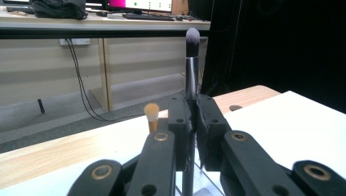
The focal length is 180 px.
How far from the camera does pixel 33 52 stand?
1022 millimetres

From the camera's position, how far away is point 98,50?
4.085ft

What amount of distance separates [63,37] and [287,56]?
1.32 m

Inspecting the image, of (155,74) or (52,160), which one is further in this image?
(155,74)

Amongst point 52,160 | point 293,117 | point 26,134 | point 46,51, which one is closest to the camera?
point 52,160

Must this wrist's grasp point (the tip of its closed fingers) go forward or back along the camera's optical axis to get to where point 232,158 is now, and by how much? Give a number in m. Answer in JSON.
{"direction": "back", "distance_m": 0.051}

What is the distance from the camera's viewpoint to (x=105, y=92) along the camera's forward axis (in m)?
1.42

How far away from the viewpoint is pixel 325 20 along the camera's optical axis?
100.2 cm

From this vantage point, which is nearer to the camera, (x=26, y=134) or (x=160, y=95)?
(x=26, y=134)

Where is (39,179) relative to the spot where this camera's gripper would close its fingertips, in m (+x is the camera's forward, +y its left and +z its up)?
(0.125, 0.191, -0.104)

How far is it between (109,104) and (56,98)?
20.73 inches

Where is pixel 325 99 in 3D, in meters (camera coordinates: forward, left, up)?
(1.049, -0.912, -0.008)

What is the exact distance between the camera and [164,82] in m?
2.12

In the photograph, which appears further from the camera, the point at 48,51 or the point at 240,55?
the point at 240,55

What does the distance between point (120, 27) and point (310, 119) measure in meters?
1.16

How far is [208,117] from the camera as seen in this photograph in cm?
8.1

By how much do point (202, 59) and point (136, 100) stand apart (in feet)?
2.75

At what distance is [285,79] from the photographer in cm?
122.3

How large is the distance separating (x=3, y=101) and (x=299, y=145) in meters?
1.44

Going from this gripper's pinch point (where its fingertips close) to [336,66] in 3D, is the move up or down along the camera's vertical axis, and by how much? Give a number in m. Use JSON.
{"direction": "up", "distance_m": 0.183}

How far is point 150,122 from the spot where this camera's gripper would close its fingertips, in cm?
4.4

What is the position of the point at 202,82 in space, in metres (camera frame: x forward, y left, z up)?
(1.539, -0.255, 0.130)

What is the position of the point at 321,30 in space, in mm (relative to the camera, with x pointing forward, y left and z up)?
(1021, -859, 391)

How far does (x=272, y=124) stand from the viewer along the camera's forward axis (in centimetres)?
41.8

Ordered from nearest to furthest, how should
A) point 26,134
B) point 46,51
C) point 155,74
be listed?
1. point 46,51
2. point 26,134
3. point 155,74

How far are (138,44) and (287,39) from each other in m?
1.08

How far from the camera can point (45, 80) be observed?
1120mm
